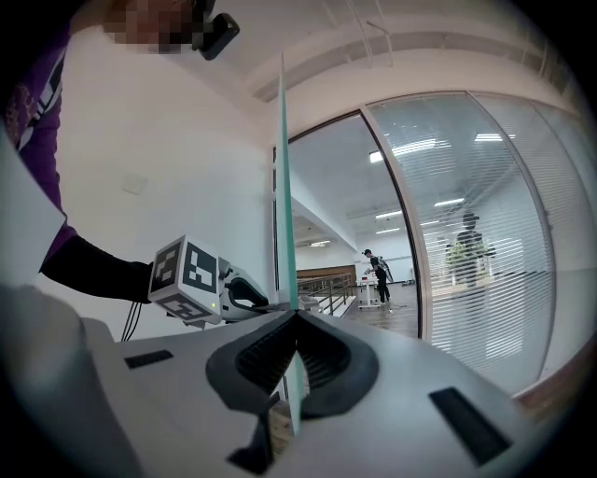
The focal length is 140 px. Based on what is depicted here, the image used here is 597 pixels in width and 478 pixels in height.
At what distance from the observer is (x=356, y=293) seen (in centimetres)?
425.4

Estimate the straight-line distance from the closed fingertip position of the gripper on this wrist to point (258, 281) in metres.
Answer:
0.904

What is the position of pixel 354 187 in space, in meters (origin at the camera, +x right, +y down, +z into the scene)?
(1.465, -1.350, 3.477)

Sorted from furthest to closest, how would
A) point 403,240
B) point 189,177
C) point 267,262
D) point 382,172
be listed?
point 403,240
point 382,172
point 267,262
point 189,177

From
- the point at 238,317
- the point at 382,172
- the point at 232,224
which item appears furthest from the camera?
the point at 382,172

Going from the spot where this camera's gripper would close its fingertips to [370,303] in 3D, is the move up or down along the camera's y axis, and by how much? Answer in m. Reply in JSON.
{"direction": "down", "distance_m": 1.754}

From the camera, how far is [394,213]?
158.09 inches

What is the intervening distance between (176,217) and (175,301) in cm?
63.7

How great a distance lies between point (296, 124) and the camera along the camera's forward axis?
1147 mm

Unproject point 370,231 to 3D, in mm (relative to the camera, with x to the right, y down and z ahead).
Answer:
(2545, -212, 4656)

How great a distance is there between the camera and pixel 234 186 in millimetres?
872

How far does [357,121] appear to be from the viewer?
1.855 meters

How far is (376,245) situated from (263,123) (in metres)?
4.708

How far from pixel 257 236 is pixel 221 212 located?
1.045 feet

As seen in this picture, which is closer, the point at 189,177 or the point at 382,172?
the point at 189,177

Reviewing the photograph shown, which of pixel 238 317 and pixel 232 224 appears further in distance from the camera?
pixel 232 224

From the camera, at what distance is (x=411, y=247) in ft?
2.021

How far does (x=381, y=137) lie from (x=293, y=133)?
79.5cm

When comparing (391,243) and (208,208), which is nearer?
(208,208)

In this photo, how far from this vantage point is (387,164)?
728 millimetres

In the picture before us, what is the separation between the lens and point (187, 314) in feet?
0.431

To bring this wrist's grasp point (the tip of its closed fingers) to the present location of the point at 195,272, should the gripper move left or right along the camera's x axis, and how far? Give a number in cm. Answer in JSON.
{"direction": "left", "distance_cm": 10.7}

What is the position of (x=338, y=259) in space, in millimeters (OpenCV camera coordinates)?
(1190, 638, 4143)

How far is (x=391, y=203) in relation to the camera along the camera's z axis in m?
4.210

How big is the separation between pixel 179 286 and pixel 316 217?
2.556 meters

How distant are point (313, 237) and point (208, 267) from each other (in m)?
4.137

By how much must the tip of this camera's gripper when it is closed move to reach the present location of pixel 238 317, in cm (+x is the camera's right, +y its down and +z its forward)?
(-9.0, 7.5, 9.1)
